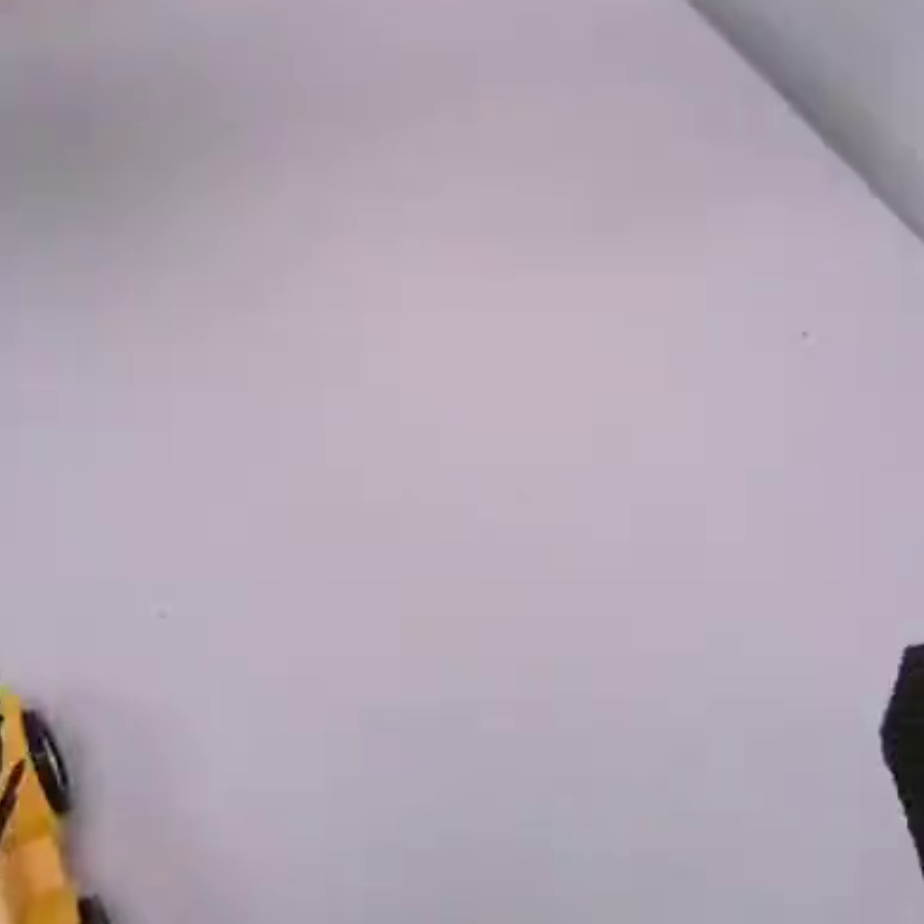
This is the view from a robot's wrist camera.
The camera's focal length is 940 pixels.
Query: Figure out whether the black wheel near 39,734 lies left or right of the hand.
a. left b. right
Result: a
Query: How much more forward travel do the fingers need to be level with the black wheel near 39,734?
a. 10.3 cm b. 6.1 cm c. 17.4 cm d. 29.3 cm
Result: a
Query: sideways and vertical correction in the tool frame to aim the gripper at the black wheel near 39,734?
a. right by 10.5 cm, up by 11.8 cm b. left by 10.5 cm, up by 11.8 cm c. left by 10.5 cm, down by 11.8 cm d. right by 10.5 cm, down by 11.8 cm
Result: c
